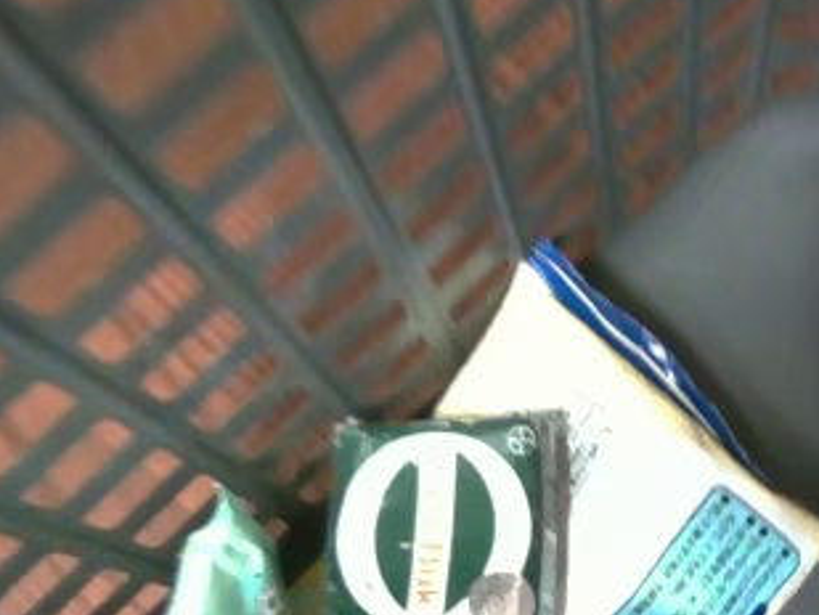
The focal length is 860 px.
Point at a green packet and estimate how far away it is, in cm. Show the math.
Pixel: (451, 502)
Opposite edges: (332, 523), (563, 529)
Size in pixels = √((563 - 332)² + (529 - 523)²) = 231 px
Real size ≈ 6.6 cm
Distance from the camera = focal length × real size / size in pixels = 860 × 6.6 / 231 = 24.6 cm
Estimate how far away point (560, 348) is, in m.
0.258
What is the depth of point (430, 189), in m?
0.210
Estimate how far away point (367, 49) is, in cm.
16.4
